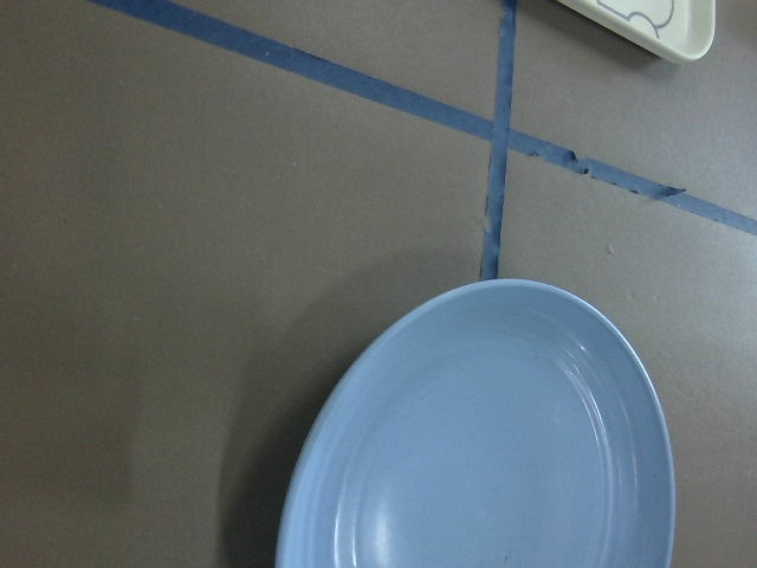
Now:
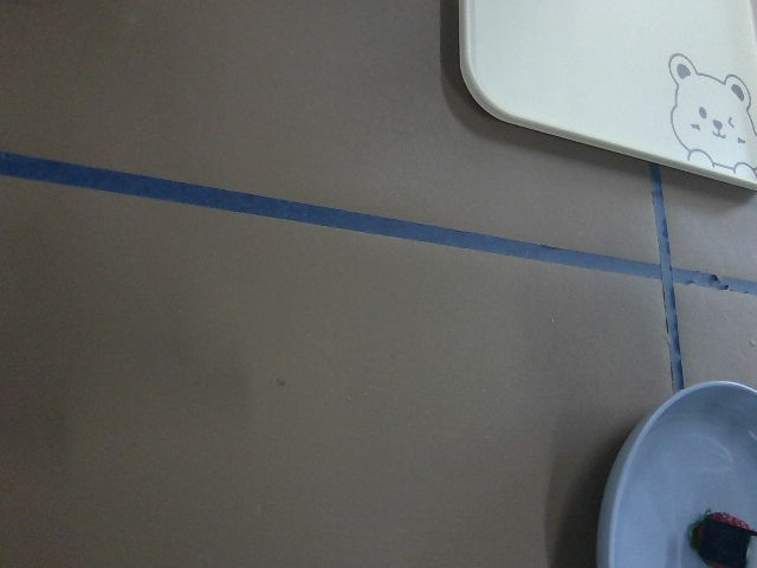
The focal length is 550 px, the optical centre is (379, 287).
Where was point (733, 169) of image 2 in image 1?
[627, 19]
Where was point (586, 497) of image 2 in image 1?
[304, 421]
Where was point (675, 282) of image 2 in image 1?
[512, 149]
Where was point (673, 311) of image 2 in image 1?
[500, 188]
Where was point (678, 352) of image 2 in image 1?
[496, 243]
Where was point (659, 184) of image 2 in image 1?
[513, 10]
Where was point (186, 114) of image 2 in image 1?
out of view
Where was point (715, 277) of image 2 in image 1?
[572, 155]
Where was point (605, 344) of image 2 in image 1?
[380, 213]
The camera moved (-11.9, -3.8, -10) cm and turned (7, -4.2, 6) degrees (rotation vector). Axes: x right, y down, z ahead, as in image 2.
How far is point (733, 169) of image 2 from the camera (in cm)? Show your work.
In image 1: (627, 19)
Lens distortion: small
With the camera's turn undone = (627, 19) rotated by (-7, 4.2, -6) degrees = (636, 65)
Shift in y = 65 - 169 = -104 px
Pixels from centre = 65 - 287 = -222 px
Depth = (focal length × move down - pixels from centre × move ahead) / shift = (550 × (-3.8) - (-222) × (-10)) / (-104) = (-2090 - 2220) / (-104) = -4310 / (-104) = 41.4 cm
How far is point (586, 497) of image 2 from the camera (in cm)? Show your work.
In image 1: (304, 421)
Lens distortion: small
With the camera's turn undone = (304, 421) rotated by (-7, 4.2, -6) degrees = (361, 499)
Shift in x = 361 - 586 = -225 px
Pixels from centre = 361 - 379 = -18 px
Depth = (focal length × move right - pixels from centre × move ahead) / shift = (550 × (-11.9) - (-18) × (-10)) / (-225) = (-6545 - 180) / (-225) = -6725 / (-225) = 29.9 cm
